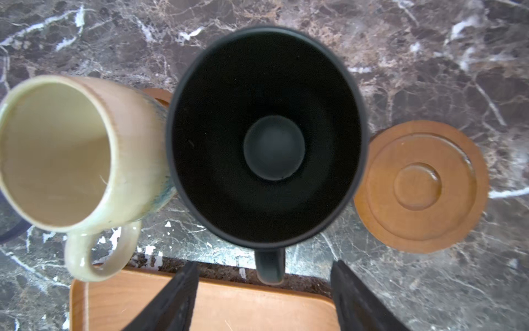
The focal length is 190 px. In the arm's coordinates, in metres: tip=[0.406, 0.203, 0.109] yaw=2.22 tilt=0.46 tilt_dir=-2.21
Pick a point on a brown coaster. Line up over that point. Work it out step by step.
Brown coaster: at (420, 186)
Spot straight below the gripper: (261, 268)
Offset right in the picture ≈ 0.133 m
Offset up in the picture ≈ 0.031 m
Picture right, in the arm's axes = (cos(yaw), sin(yaw)) = (cos(2.22), sin(2.22)) = (-0.605, 0.797)
Picture up, in the arm's axes = (-sin(yaw), cos(yaw)) = (-0.797, -0.605)
Move = offset right * picture right + offset up * picture up = 0.133 * (-0.605, 0.797) + 0.031 * (-0.797, -0.605) = (-0.105, 0.087) m
Goal = tip + move = (0.406, 0.203) + (-0.105, 0.087) = (0.301, 0.290) m
Distance to move = sqrt((-0.105)^2 + 0.087^2) = 0.136 m
Lined up before the move (within 0.02 m)? 0.136 >= 0.02, so no
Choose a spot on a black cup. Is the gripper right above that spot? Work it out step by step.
Black cup: at (266, 144)
Spot straight below the gripper: (261, 268)
Offset right in the picture ≈ -0.006 m, ignoring height (the point only appears right of the landing spot because of the viewpoint)
Offset up in the picture ≈ 0.068 m
Picture right, in the arm's axes = (cos(yaw), sin(yaw)) = (cos(2.22), sin(2.22)) = (-0.605, 0.797)
Picture up, in the arm's axes = (-sin(yaw), cos(yaw)) = (-0.797, -0.605)
Move = offset right * picture right + offset up * picture up = -0.006 * (-0.605, 0.797) + 0.068 * (-0.797, -0.605) = (-0.051, -0.046) m
Goal = tip + move = (0.406, 0.203) + (-0.051, -0.046) = (0.355, 0.157) m
Distance to move = sqrt((-0.051)^2 + (-0.046)^2) = 0.069 m
Lined up (within 0.02 m)? 0.069 >= 0.02, so no
